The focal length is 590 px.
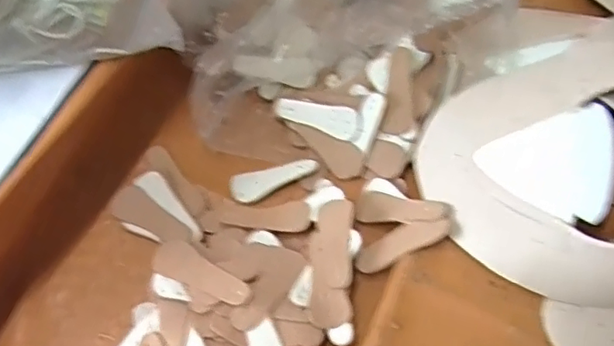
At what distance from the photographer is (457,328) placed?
1.123 feet

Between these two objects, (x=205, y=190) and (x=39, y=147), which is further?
(x=205, y=190)

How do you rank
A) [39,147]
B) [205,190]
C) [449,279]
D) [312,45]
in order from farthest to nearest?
[312,45] → [205,190] → [449,279] → [39,147]

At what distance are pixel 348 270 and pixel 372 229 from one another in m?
0.04

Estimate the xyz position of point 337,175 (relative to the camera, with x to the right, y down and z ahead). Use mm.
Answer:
(22, 2, 413)

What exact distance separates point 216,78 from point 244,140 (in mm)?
52

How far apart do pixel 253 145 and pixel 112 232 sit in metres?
0.12

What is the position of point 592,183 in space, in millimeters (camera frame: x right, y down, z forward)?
(164, 6, 337)

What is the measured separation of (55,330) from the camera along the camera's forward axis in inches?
13.71

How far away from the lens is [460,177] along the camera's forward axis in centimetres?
37.8

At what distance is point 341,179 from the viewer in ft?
1.35

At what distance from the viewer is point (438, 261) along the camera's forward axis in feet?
1.20

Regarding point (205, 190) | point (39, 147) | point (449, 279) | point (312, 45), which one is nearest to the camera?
point (39, 147)

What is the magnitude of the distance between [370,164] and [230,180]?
9.8 centimetres

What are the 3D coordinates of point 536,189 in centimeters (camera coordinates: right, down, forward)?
(13.8, 1.0, 35.3)

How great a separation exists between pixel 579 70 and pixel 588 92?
0.02 meters

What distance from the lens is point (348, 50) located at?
451 millimetres

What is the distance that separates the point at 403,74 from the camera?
16.23 inches

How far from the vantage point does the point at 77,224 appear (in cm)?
37.9

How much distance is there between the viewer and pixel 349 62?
431 mm

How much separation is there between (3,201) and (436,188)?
0.26m

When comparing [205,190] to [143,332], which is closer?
[143,332]

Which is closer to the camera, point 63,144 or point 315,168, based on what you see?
point 63,144
